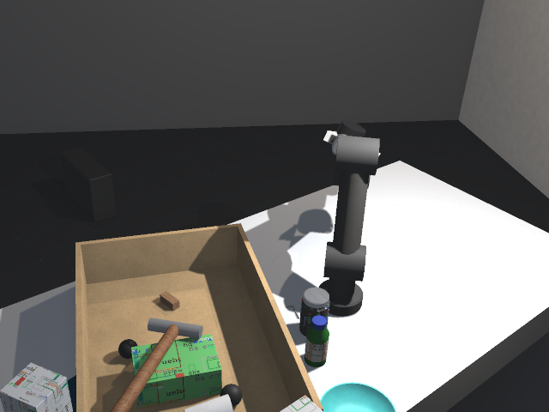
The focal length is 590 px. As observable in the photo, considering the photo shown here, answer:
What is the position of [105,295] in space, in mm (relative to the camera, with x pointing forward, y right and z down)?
(1406, -404, 214)

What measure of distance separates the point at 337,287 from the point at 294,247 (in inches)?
10.91

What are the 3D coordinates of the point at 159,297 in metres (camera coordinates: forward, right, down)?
(1.390, -0.270, 0.216)

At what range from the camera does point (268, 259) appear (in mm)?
1567

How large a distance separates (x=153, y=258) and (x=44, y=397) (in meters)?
0.587

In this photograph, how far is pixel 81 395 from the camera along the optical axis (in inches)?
39.44

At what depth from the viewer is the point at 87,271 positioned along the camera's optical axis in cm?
142.2

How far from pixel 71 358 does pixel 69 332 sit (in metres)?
0.081

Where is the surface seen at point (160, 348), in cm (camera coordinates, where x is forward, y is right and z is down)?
(112.0, -21.6, 27.1)

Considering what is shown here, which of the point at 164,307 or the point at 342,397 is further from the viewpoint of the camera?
the point at 164,307

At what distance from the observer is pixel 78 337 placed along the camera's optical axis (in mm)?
1119

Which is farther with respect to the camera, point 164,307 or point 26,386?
point 164,307

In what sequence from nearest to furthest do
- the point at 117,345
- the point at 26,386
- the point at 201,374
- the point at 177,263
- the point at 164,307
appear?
the point at 26,386 < the point at 201,374 < the point at 117,345 < the point at 164,307 < the point at 177,263

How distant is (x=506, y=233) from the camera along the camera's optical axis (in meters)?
1.735

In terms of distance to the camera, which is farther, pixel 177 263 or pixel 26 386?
pixel 177 263

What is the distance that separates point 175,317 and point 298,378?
383mm

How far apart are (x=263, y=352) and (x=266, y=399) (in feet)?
0.420

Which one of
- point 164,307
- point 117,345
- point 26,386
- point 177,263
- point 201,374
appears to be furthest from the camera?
point 177,263

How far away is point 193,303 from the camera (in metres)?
1.396

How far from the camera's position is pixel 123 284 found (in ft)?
4.741

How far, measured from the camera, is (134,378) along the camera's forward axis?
102.9cm

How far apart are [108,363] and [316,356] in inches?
16.97

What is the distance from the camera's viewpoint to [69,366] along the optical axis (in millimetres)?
1213
